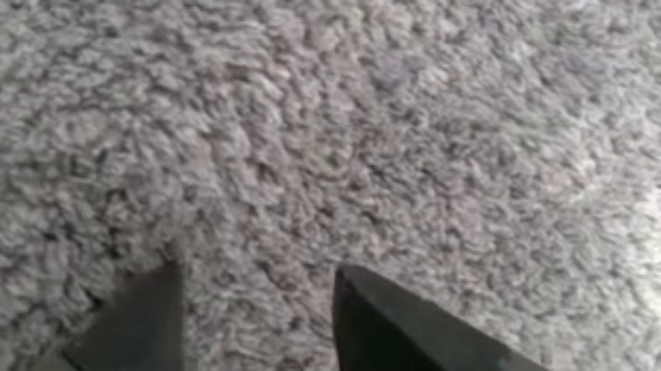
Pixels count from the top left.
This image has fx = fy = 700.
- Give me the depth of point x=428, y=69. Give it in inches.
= 5.4
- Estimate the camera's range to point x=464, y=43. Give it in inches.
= 5.6
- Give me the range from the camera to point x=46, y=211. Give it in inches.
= 3.9
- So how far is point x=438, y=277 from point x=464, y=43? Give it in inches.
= 1.8
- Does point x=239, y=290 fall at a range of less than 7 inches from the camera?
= yes
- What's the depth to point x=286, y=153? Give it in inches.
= 4.8
